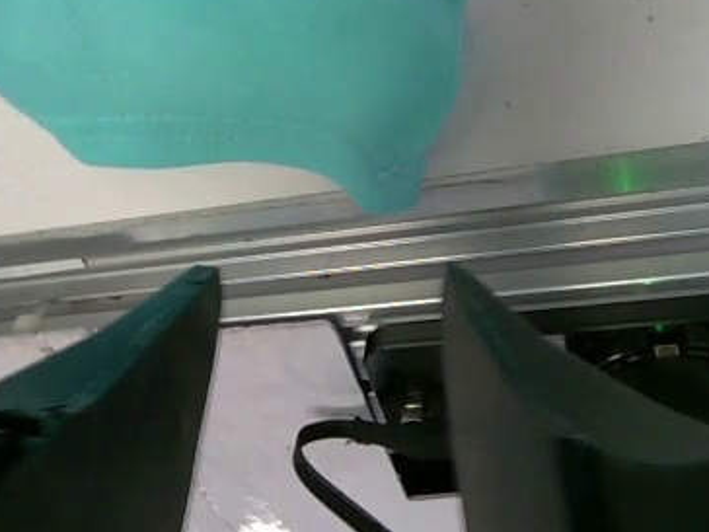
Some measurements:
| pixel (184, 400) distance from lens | 4.9 in |
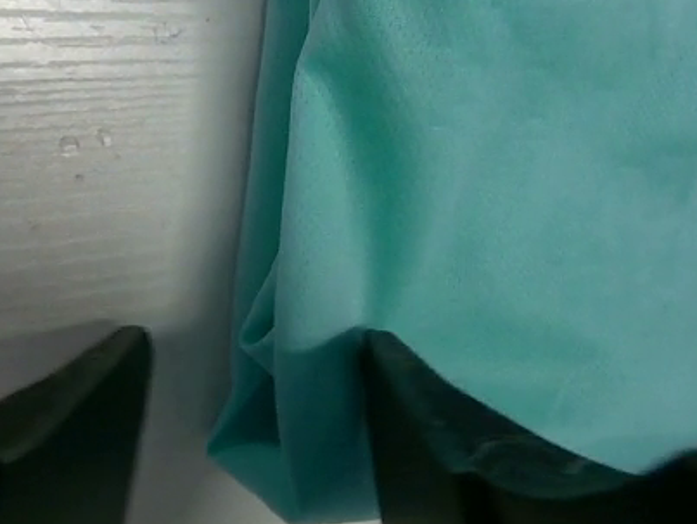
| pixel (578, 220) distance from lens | 7.4 in |
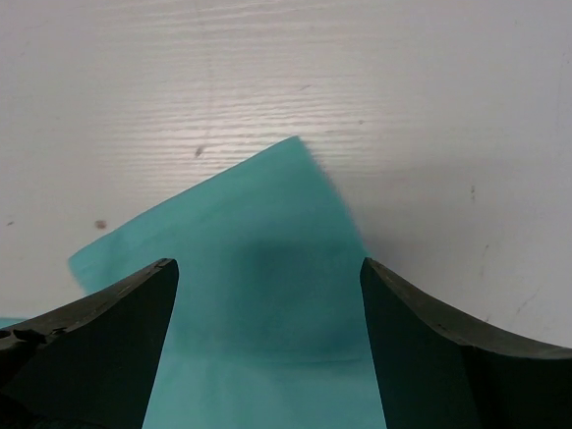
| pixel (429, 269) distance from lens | 8.7 in |
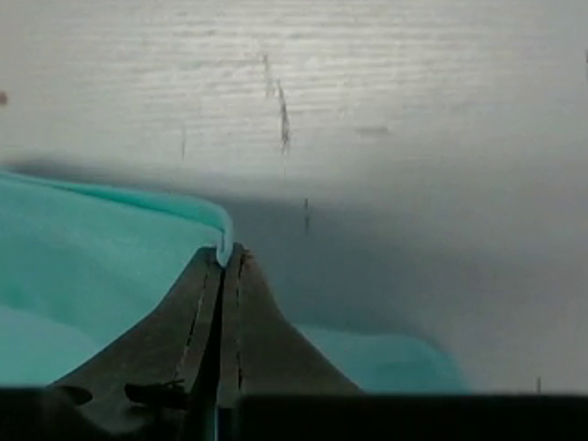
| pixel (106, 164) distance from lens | 10.5 in |
